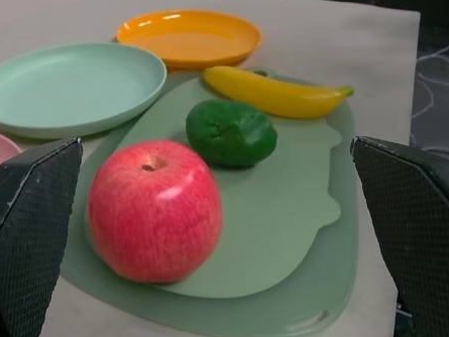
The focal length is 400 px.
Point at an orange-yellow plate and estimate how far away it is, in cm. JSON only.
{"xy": [192, 39], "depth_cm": 56.4}
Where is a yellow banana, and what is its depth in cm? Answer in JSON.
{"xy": [281, 99], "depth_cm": 38.1}
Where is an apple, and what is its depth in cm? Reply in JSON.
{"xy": [153, 203], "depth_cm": 20.1}
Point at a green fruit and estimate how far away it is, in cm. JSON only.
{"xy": [232, 134], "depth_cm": 29.8}
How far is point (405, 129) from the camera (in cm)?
38.1
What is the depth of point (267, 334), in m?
0.209
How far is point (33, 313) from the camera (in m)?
0.070
